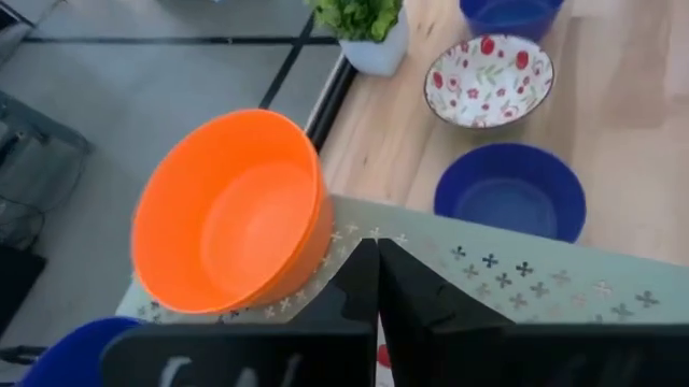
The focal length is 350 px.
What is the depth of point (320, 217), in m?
0.17
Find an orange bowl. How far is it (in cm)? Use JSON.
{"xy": [233, 227], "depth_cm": 23.1}
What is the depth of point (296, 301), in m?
0.21
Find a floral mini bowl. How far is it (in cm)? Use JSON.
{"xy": [489, 76], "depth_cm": 39.5}
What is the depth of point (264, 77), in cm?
205.9
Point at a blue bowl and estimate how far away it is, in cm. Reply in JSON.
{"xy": [508, 188], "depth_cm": 34.6}
